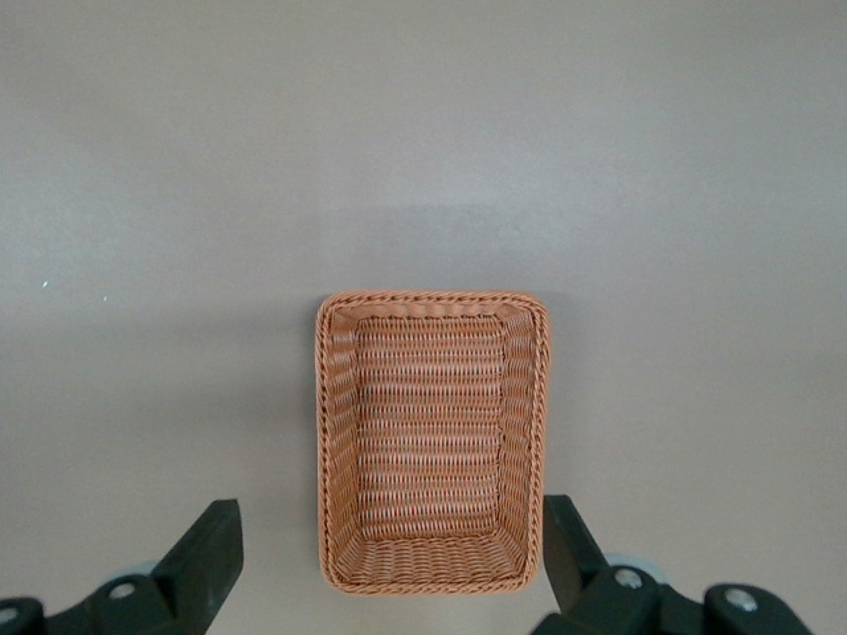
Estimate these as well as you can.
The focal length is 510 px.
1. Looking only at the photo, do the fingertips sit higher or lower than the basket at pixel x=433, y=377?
lower
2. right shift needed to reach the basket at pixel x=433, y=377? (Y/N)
Y
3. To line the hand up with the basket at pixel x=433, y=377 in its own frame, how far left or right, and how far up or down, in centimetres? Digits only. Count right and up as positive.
(2.2, -5.7)
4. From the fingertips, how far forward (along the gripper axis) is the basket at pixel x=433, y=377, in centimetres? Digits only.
42.4
